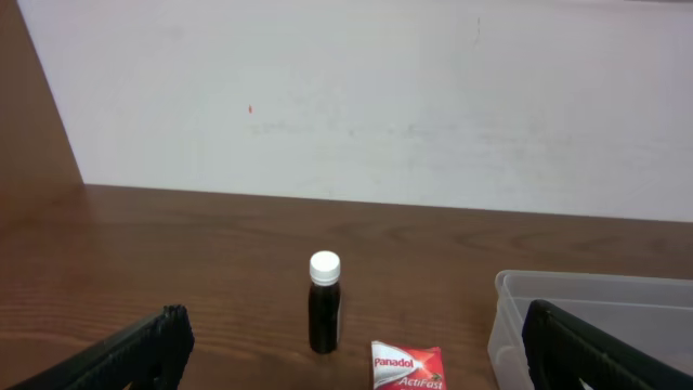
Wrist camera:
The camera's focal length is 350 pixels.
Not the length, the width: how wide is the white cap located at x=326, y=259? Somewhere near 28 mm.
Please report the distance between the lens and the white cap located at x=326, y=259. It's about 344 mm away.
